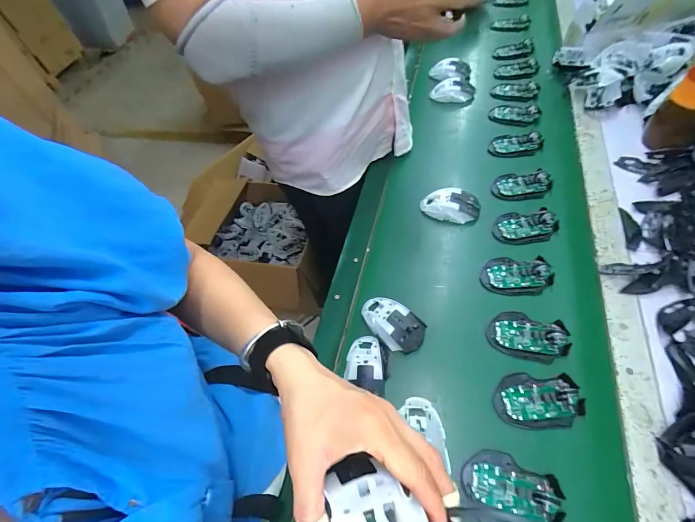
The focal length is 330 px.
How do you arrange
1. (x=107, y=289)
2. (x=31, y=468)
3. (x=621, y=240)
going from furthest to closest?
(x=621, y=240), (x=107, y=289), (x=31, y=468)

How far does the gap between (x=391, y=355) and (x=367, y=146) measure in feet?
1.46

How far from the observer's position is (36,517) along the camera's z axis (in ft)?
0.47

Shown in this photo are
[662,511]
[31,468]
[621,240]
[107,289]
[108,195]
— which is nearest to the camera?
[31,468]

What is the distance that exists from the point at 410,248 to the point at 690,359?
1.469 ft

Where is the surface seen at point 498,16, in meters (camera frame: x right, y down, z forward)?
(0.511, -0.826, 1.127)

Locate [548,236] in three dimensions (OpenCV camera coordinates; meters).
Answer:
(0.375, -0.047, 0.623)

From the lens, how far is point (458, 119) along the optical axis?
872 mm

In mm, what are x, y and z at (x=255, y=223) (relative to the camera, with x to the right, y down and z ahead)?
(-370, -149, 1343)

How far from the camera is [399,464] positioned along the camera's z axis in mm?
213

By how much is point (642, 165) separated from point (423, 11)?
555 mm

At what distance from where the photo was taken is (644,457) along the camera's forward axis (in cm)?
42.5

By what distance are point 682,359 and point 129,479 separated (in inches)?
26.45

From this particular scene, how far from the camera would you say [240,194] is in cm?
143.9

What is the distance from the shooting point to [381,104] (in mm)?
671

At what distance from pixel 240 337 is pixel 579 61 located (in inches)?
43.14

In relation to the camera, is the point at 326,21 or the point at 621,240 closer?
the point at 326,21

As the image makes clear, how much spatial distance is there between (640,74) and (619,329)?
644 mm

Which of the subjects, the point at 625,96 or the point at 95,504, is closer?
the point at 95,504

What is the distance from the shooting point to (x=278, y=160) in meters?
0.71

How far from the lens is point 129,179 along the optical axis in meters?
0.24

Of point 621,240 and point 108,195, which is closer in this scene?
point 108,195

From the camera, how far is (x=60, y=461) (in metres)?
0.16
